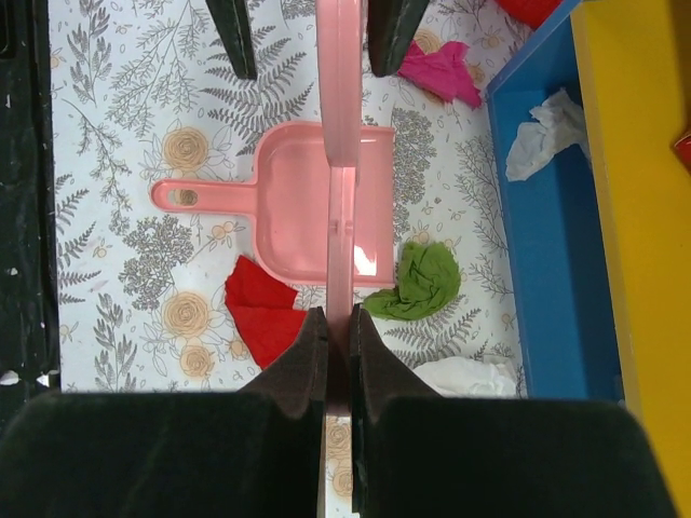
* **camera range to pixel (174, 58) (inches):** 14.9
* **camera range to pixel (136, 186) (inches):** 14.6
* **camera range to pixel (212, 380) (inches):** 14.6
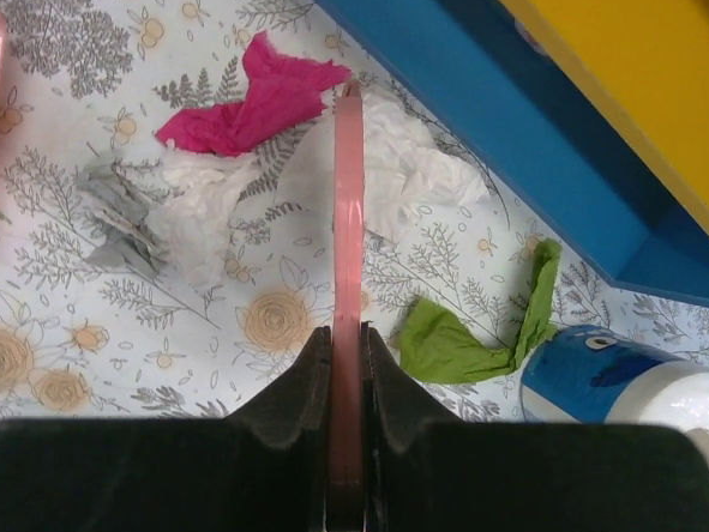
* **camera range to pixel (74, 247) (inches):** 11.3
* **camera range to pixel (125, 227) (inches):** 11.5
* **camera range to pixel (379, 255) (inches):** 13.2
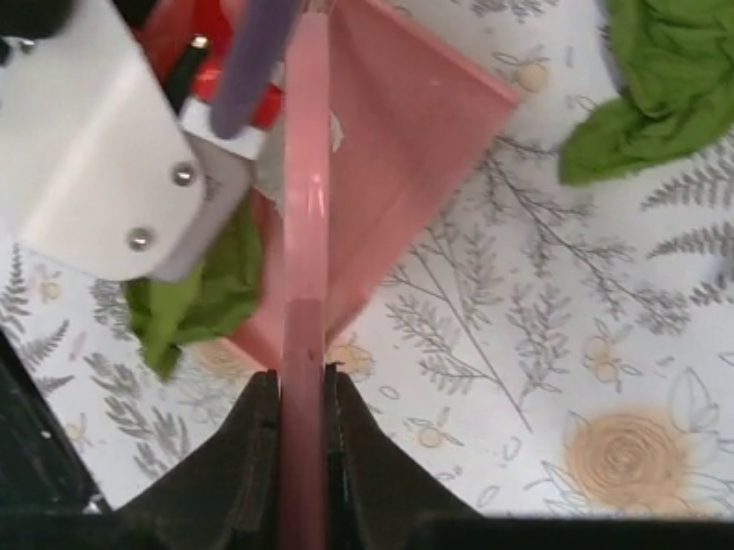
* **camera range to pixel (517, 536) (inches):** 1.3
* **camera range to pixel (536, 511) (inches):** 12.2
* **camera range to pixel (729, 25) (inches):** 9.6
